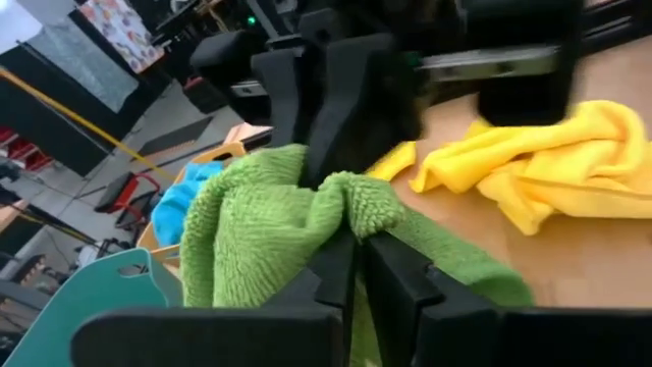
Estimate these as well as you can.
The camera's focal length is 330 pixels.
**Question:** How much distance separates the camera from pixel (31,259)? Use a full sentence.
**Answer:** From the look of it, pixel (31,259) is 8.7 feet from the camera.

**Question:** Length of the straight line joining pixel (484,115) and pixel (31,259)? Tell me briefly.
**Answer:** Straight-line distance, pixel (484,115) to pixel (31,259): 11.7 feet.

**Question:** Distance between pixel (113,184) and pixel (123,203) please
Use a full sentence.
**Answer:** Pixel (123,203) lies at a distance from pixel (113,184) of about 0.9 feet.

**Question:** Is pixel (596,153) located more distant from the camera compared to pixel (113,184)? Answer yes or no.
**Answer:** no

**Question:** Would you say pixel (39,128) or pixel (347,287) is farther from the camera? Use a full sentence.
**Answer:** Between pixel (39,128) and pixel (347,287), the one lying at greater depth is pixel (39,128).

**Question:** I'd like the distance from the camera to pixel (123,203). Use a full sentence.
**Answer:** Pixel (123,203) is at a depth of 9.3 feet.

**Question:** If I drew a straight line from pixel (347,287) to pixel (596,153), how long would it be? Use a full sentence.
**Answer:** distance from pixel (347,287) to pixel (596,153) is roughly 1.0 feet

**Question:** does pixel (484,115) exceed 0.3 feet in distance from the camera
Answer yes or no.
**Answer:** yes

